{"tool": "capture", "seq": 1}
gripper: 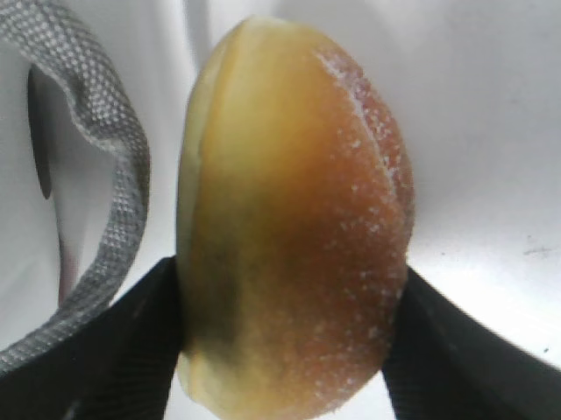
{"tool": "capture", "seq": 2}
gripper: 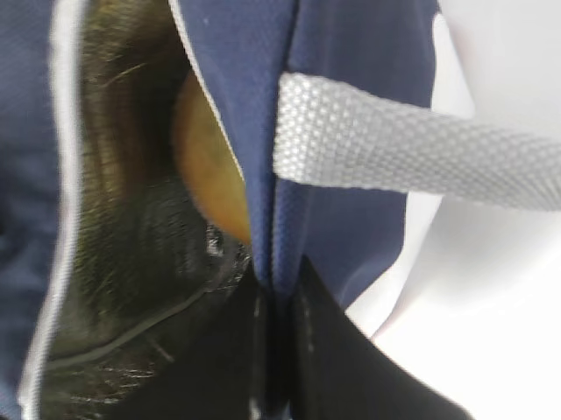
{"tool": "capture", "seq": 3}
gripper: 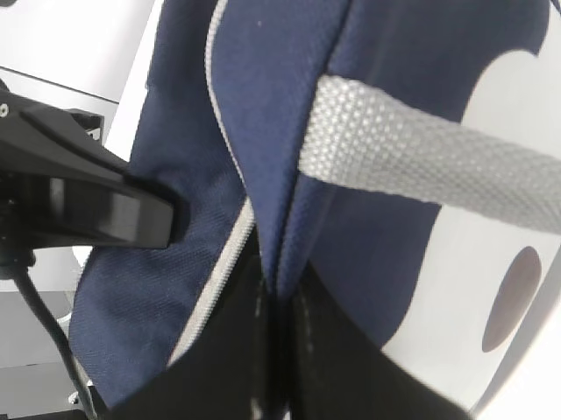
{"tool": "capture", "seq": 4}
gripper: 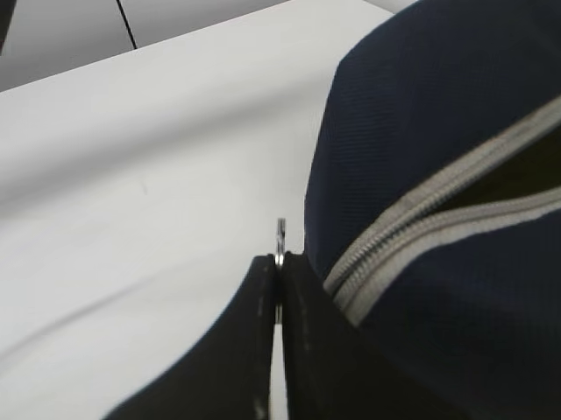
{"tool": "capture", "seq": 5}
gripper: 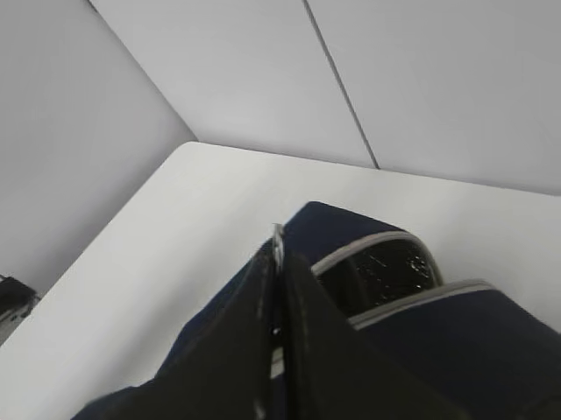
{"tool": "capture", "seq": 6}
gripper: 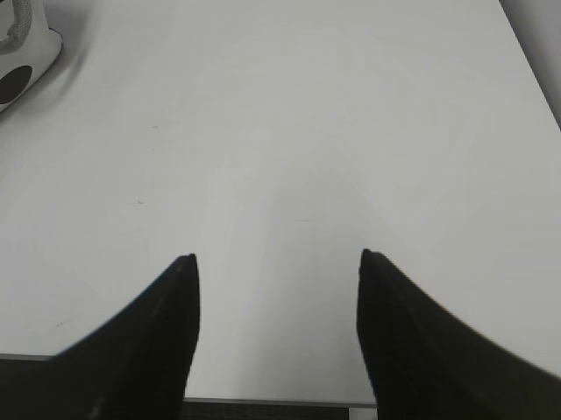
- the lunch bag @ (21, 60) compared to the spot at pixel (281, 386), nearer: the spot at pixel (281, 386)
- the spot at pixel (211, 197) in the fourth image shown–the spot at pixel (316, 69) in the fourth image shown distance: 24.7 cm
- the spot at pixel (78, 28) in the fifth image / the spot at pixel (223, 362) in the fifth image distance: 68.3 cm
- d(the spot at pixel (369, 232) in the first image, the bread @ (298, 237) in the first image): 1.5 cm
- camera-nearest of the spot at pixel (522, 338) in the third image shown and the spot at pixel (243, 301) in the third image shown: the spot at pixel (243, 301) in the third image shown
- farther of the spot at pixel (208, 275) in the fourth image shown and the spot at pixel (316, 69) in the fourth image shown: the spot at pixel (316, 69) in the fourth image shown
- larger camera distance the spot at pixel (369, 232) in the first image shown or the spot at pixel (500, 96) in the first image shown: the spot at pixel (500, 96) in the first image shown
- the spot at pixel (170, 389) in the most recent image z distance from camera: 9.2 cm
